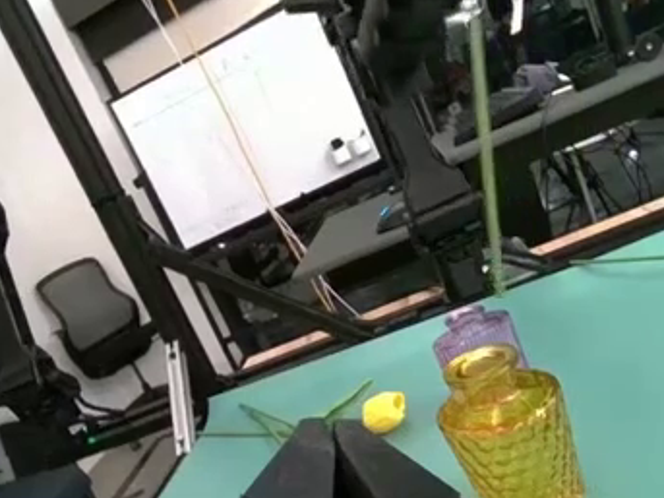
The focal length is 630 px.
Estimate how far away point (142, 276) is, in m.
0.811
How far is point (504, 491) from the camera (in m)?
0.369
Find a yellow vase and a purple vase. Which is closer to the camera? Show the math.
Yellow vase: pixel (504, 421), depth ≈ 35.7 cm
Purple vase: pixel (477, 326), depth ≈ 50.4 cm
Depths: 35.7 < 50.4
Closer to the camera: yellow vase
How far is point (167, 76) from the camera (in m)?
3.846
